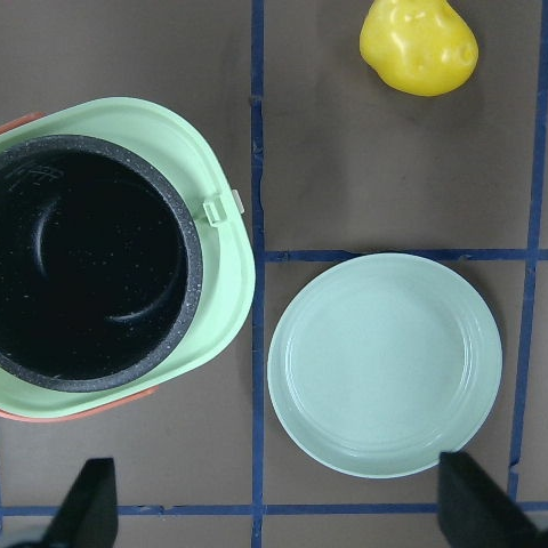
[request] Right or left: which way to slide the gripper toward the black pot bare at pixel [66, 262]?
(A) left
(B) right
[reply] A
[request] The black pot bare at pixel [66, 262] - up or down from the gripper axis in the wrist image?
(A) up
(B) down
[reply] A
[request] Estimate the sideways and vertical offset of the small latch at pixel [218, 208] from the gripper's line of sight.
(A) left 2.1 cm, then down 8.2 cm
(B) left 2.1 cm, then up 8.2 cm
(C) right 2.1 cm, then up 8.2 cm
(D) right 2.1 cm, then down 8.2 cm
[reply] B
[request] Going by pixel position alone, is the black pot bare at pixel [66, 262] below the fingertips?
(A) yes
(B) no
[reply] B
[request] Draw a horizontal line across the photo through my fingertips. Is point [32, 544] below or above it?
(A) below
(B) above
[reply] A
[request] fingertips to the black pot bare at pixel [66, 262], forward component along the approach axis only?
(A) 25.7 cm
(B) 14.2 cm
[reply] A
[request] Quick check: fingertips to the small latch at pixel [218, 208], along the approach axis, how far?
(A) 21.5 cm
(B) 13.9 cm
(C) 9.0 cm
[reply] B
